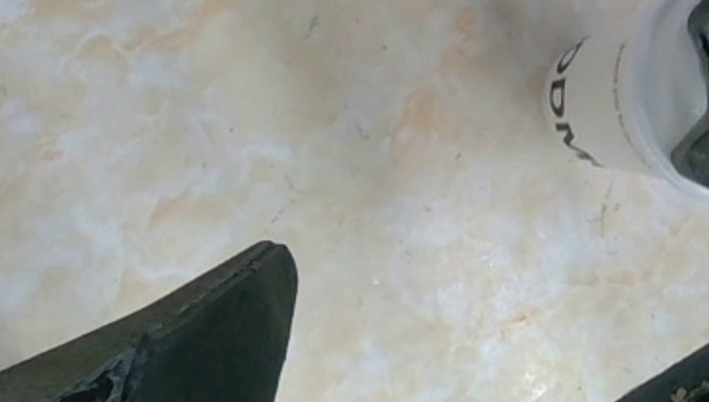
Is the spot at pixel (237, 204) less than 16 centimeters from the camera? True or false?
False.
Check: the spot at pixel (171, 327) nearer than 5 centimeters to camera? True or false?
False.
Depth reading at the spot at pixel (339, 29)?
37.8 centimeters.
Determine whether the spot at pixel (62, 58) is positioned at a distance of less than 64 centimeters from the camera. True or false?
True.
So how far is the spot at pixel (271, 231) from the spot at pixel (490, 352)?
12.0 centimeters.
